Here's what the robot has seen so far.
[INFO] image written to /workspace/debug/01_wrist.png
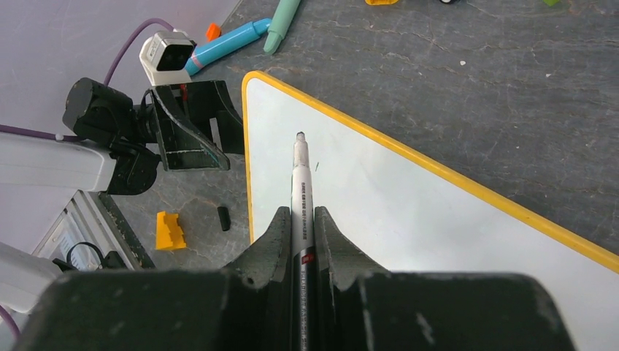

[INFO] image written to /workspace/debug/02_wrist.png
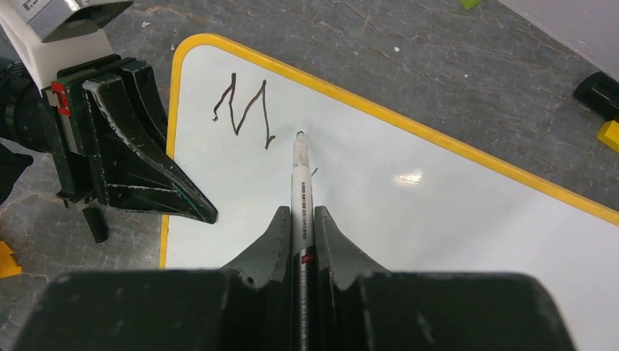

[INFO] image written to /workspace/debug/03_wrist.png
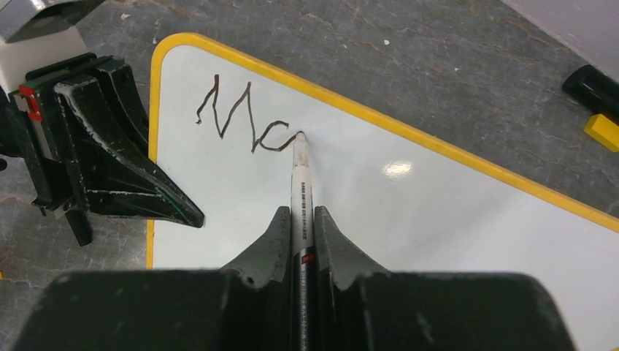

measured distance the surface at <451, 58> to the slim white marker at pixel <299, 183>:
36.9 cm
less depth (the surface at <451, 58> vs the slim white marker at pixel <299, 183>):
the slim white marker at pixel <299, 183>
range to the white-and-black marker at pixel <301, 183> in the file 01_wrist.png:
14.8 cm
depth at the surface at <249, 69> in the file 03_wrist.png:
16.6 cm
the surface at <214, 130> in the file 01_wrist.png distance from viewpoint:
51.6 cm
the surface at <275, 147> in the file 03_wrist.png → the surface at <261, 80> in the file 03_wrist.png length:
4.0 cm
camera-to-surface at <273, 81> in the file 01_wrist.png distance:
26.7 cm
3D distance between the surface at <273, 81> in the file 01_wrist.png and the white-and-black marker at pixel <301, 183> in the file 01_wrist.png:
14.8 cm
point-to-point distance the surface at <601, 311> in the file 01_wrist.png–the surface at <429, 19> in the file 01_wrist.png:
42.8 cm
